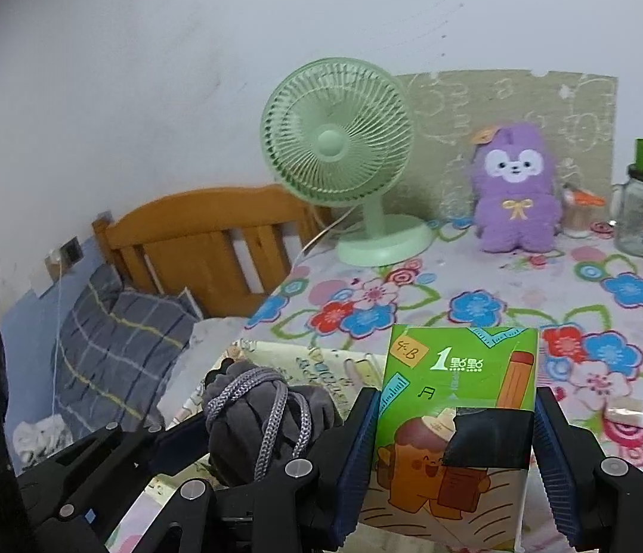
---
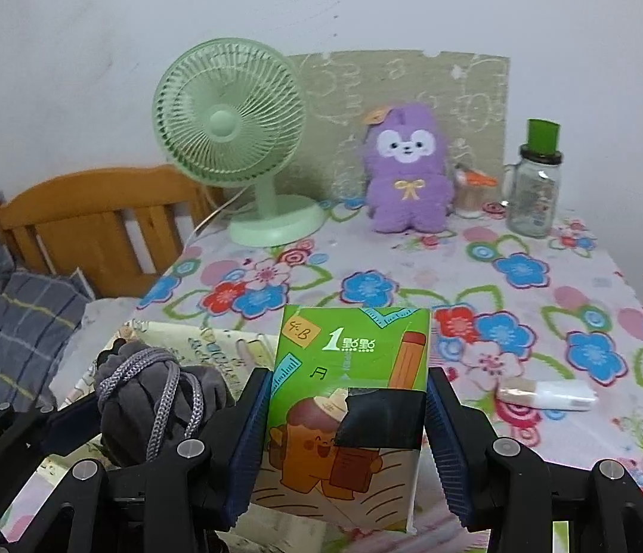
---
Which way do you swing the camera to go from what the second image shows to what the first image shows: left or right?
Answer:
left
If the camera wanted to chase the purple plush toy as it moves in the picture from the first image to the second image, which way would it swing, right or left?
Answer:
left
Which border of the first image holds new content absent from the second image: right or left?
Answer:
left
